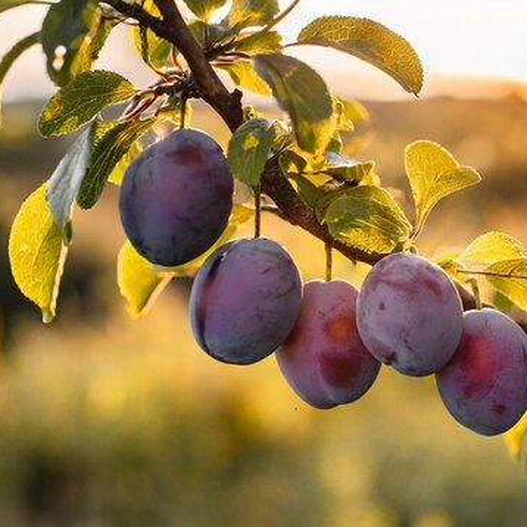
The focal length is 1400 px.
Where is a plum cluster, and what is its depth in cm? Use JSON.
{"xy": [320, 312], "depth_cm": 52.8}
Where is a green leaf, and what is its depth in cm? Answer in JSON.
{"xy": [37, 253], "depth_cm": 52.7}
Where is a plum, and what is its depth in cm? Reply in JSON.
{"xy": [177, 197], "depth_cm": 49.2}
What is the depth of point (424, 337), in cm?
50.5
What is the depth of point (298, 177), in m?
0.516
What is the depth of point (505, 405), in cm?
53.0
